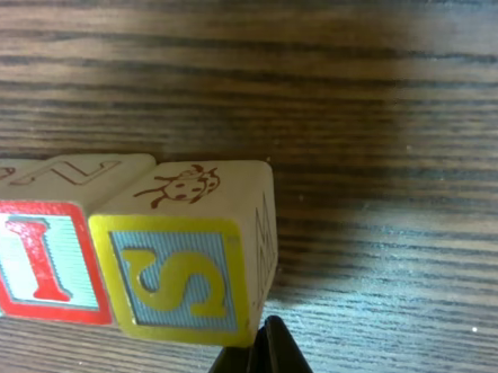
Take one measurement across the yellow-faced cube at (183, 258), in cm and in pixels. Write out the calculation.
Physical span ≈ 4.0 cm
Edges: (183, 162), (183, 340)
Span in the image = 340 - 162 = 178 px
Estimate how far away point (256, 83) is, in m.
0.081
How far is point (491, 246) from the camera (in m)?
0.085
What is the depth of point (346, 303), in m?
0.100
